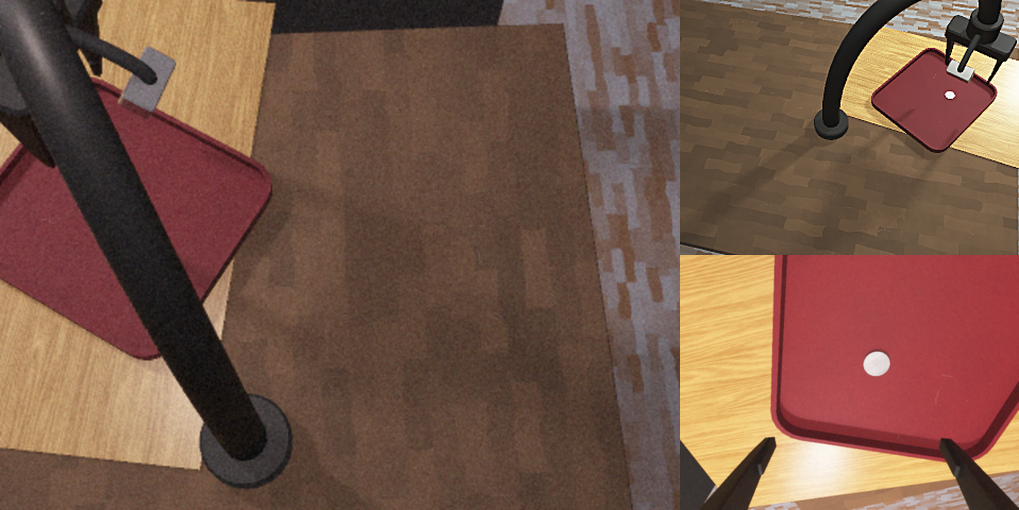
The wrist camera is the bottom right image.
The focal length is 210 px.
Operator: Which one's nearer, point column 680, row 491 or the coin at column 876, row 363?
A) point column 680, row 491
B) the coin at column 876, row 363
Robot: B)
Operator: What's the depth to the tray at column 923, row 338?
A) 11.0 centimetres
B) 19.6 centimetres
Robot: B)
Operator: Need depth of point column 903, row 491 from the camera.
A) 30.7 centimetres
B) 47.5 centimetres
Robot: A)
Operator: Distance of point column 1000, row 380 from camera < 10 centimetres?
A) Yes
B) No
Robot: B)
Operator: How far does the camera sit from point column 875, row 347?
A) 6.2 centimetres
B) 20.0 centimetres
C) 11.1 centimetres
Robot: B)
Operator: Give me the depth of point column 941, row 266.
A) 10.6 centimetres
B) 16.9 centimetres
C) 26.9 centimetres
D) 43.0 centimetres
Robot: B)
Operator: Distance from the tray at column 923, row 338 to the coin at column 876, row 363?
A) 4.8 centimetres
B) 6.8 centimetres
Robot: A)
